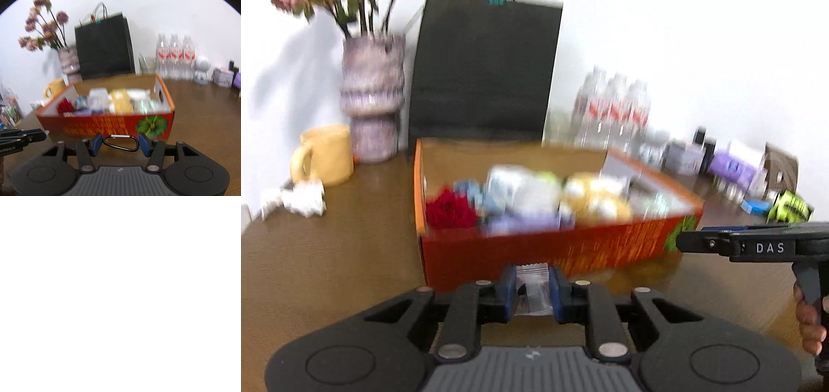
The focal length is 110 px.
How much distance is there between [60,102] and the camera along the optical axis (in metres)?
0.342

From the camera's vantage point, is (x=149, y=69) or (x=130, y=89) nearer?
(x=130, y=89)

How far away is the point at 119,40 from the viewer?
15.37 inches

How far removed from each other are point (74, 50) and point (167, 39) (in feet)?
1.527

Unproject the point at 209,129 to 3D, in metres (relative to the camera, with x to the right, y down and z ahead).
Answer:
(0.211, 0.050, 0.203)

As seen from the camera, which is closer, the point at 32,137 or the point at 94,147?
the point at 94,147

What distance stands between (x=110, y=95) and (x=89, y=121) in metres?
0.107

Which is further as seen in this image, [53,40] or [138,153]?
[53,40]

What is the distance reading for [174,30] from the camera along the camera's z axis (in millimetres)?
391

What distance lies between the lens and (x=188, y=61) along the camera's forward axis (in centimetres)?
40.9

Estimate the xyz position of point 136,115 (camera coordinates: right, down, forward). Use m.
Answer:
(0.025, 0.011, 0.184)

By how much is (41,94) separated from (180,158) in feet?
3.720

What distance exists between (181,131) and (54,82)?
630 millimetres

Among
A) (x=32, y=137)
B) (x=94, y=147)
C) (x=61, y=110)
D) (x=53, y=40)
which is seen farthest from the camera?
(x=53, y=40)

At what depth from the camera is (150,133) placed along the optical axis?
0.675ft

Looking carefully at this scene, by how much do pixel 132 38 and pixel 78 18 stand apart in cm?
34.4

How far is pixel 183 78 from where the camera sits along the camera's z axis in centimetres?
48.5

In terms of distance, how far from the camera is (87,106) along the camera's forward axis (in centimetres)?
34.2

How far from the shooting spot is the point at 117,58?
0.437 m

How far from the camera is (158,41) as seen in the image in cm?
42.7

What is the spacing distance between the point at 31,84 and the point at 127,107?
1.114m

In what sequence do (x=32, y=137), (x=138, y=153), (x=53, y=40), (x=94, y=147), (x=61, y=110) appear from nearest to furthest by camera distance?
(x=94, y=147) < (x=32, y=137) < (x=138, y=153) < (x=61, y=110) < (x=53, y=40)

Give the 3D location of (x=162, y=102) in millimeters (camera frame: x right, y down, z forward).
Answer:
(103, -15, 261)
